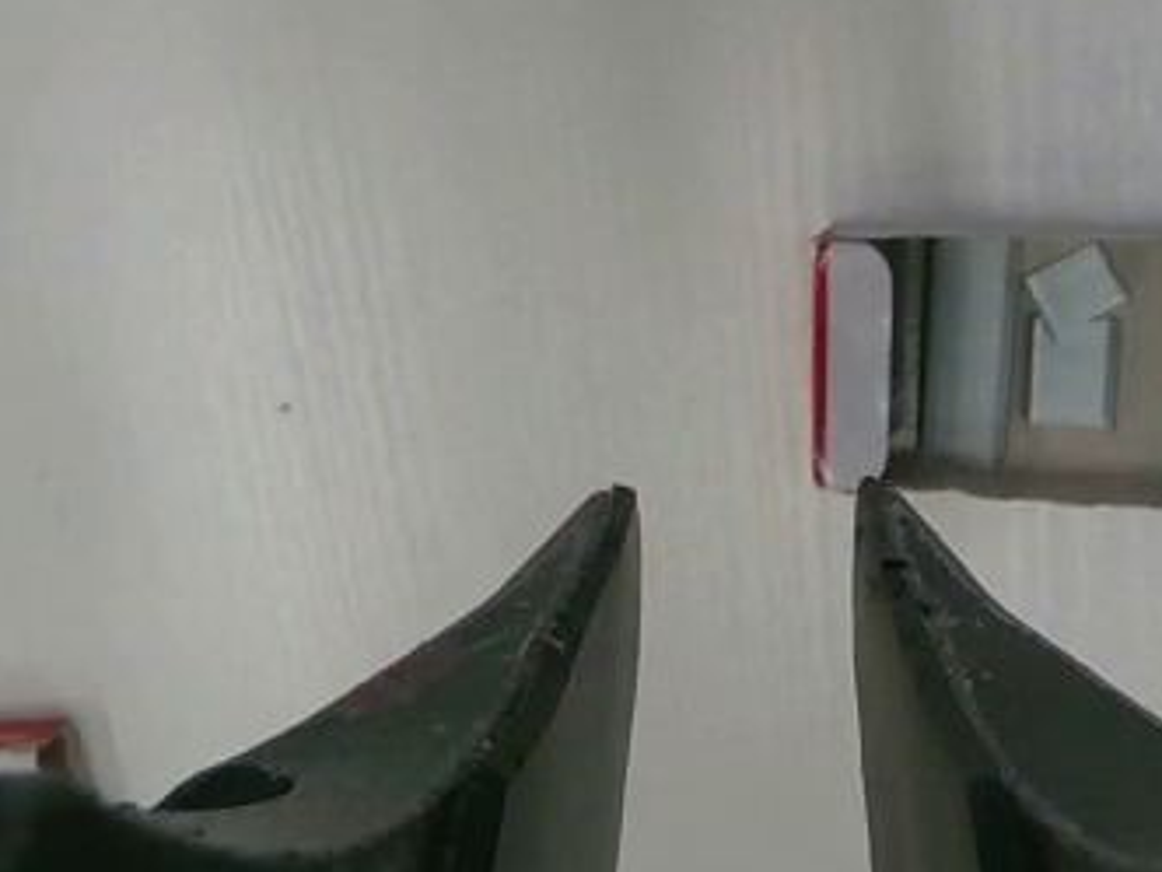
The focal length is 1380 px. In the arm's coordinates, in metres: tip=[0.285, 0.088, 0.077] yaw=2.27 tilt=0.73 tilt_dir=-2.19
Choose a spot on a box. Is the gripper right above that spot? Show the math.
Box: at (939, 327)
Where the gripper would land: (829, 406)
Gap right in the image ≈ 0.015 m
Gap up in the image ≈ 0.012 m
Image right, in the arm's axes = (cos(yaw), sin(yaw)) = (cos(2.27), sin(2.27)) = (-0.644, 0.765)
Image up, in the arm's axes = (-sin(yaw), cos(yaw)) = (-0.765, -0.644)
Move = gap right × image right + gap up × image up = 0.015 × (-0.644, 0.765) + 0.012 × (-0.765, -0.644) = (-0.019, 0.004) m
Goal = tip + move = (0.285, 0.088) + (-0.019, 0.004) = (0.266, 0.092) m
Distance to move = √((-0.019)² + 0.004²) = 0.019 m
Lined up (within 0.02 m)? 0.019 < 0.02, so yes
